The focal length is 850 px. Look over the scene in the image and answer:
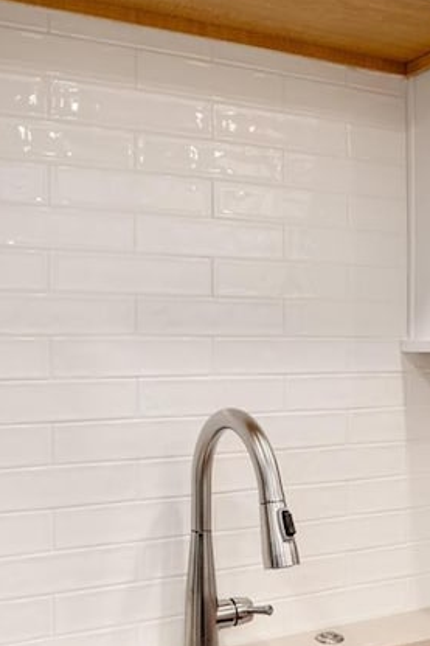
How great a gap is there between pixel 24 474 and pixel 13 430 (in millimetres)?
65

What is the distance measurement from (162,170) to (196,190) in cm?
6

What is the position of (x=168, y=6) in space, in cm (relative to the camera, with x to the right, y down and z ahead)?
(-7, -48, 132)

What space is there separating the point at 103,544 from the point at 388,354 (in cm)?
61

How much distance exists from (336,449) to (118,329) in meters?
0.45

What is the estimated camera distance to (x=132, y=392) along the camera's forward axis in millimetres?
1313

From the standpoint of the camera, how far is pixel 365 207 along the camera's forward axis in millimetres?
1524

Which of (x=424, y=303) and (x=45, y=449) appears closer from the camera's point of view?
(x=45, y=449)

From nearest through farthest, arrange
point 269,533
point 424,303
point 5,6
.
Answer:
point 269,533 < point 5,6 < point 424,303

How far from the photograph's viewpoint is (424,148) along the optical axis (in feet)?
5.03

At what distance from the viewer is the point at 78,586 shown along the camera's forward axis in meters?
1.27

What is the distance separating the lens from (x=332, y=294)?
149 cm

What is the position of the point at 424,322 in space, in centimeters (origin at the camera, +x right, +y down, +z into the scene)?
(38, 0, 152)

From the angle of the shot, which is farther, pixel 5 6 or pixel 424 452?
pixel 424 452

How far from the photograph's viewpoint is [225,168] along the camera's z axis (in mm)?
1397

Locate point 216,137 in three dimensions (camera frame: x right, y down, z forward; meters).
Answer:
(0.00, -0.30, 1.39)

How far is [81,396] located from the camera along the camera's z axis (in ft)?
4.19

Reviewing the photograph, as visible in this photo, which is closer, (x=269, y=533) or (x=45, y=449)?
(x=269, y=533)

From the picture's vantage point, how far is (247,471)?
54.6 inches

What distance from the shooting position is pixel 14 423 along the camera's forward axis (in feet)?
4.04

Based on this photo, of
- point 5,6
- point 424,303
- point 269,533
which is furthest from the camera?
point 424,303

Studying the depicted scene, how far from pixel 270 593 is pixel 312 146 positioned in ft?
2.50

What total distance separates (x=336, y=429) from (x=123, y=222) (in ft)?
1.68
